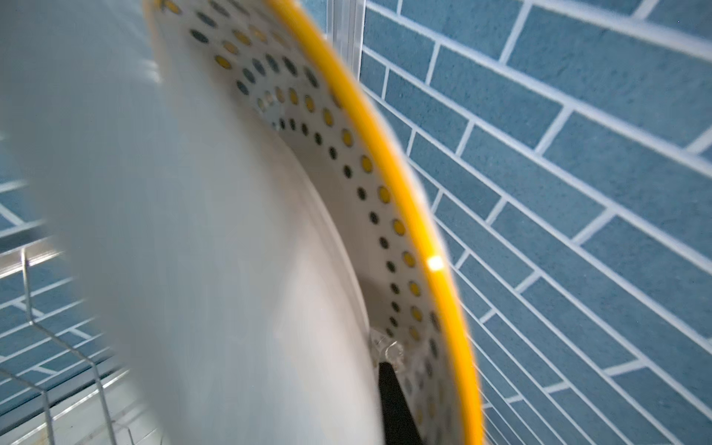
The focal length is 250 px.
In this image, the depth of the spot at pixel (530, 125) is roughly 21 cm.
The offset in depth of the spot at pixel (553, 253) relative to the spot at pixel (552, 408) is -7 cm.
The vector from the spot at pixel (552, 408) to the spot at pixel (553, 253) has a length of 20 cm.
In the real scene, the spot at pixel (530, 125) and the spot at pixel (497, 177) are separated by 5 cm, point to point.
